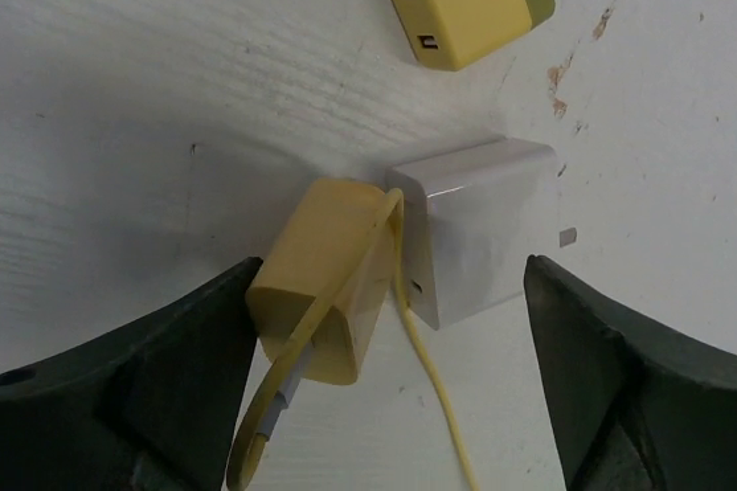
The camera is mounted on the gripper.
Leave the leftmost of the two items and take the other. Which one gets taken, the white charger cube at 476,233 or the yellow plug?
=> the white charger cube
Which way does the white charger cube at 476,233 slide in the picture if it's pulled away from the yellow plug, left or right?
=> right
